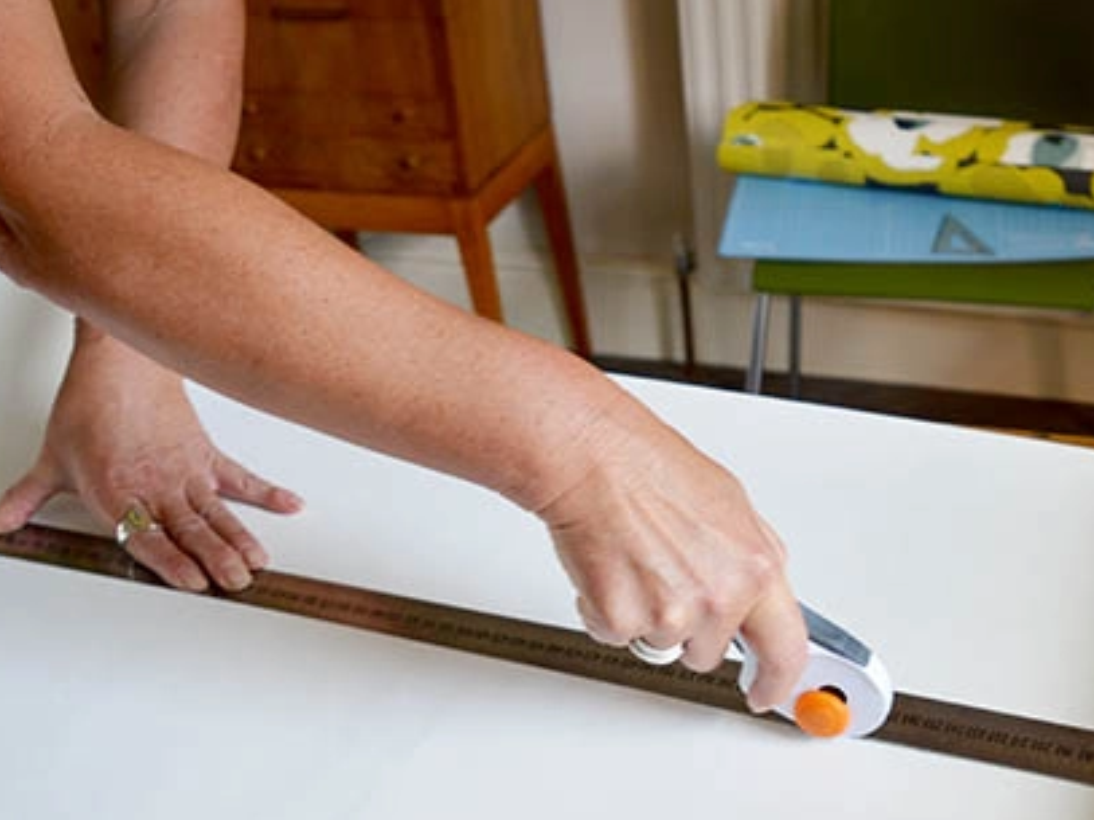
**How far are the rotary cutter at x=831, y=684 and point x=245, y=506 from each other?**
about 1.5 ft

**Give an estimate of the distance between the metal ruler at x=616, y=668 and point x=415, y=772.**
about 0.5 ft

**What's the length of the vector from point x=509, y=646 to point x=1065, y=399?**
about 5.1 ft

